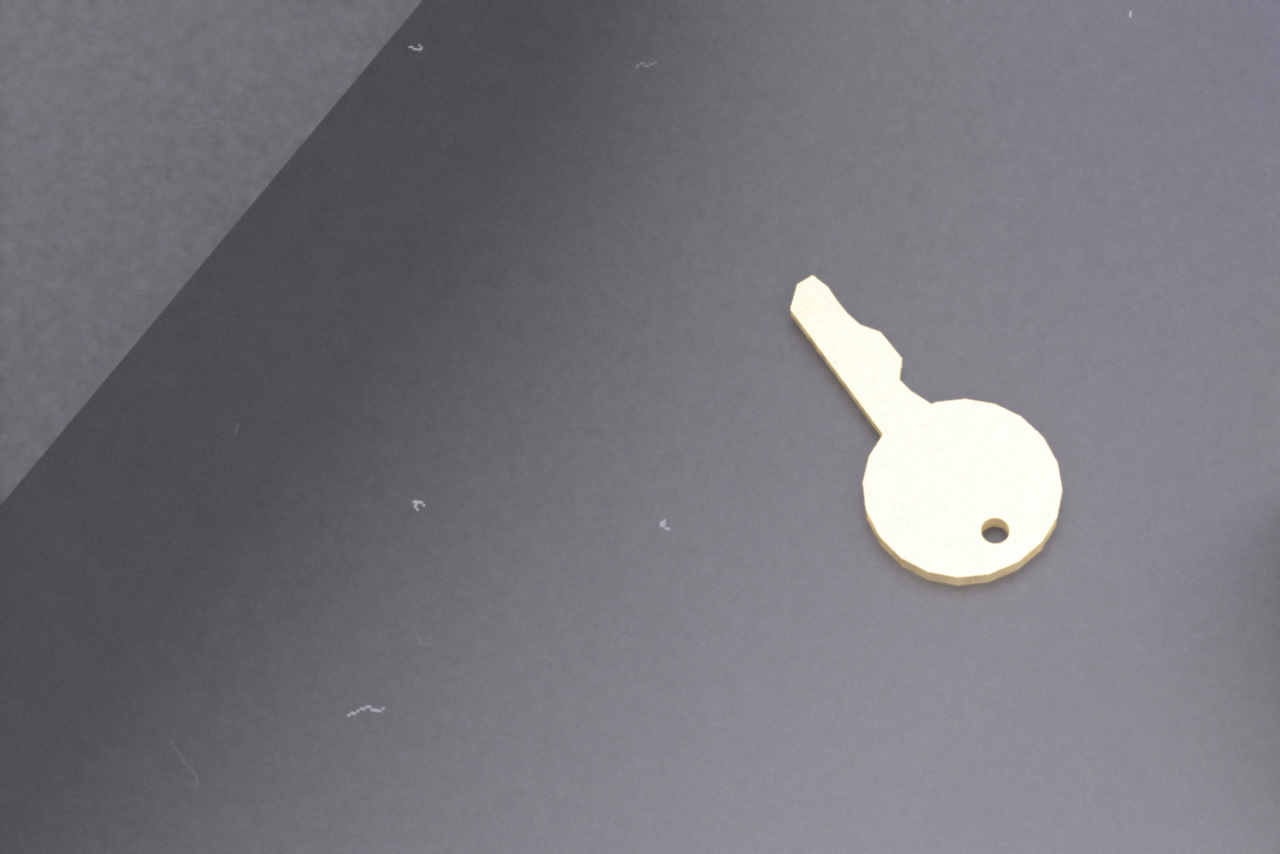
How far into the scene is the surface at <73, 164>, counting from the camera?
Approximately 297 mm.
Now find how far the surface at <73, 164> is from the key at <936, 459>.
Approximately 126 mm.
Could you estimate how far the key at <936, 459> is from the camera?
Approximately 299 mm.
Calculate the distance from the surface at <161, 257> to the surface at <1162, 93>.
Approximately 153 mm.
